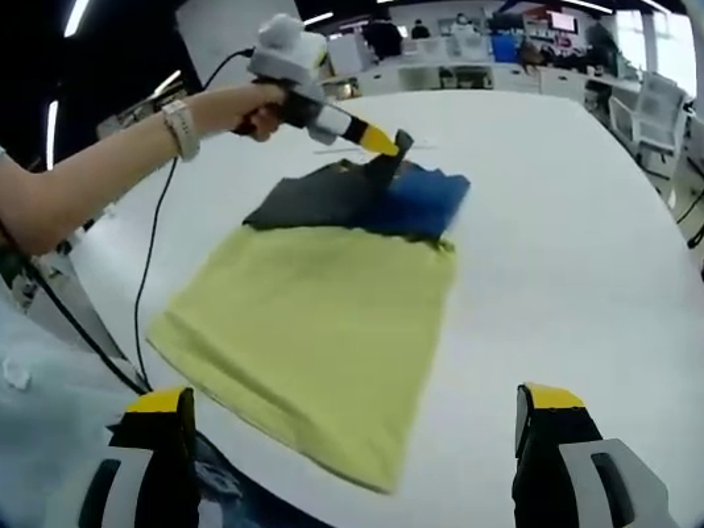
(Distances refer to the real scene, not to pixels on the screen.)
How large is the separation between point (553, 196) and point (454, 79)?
4685mm

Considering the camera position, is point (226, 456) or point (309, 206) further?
point (309, 206)

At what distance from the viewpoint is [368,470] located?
6.03 inches

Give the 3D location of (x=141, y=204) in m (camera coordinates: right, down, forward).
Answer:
(-0.881, -0.253, 0.909)

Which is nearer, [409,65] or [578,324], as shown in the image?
[578,324]

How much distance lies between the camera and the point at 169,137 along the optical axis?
0.673 ft

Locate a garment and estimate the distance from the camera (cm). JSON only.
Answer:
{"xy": [319, 315], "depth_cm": 26.8}

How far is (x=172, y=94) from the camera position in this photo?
3809mm

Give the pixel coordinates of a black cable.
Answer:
(144, 275)

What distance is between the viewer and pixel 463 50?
5.489 feet

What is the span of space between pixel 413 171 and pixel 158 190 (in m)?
1.101

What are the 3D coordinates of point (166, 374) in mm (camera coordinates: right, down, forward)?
(-222, 131, 261)

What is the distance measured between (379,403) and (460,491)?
0.305 feet

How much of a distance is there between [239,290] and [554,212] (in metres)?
0.414

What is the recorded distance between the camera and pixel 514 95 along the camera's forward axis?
0.709 m

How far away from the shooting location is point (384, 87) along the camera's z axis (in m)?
2.074

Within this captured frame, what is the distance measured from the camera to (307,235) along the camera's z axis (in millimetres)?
373

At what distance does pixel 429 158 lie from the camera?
1.511 ft

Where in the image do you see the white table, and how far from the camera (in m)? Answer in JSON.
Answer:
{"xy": [570, 242], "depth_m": 0.246}

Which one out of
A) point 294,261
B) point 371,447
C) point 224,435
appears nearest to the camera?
point 371,447
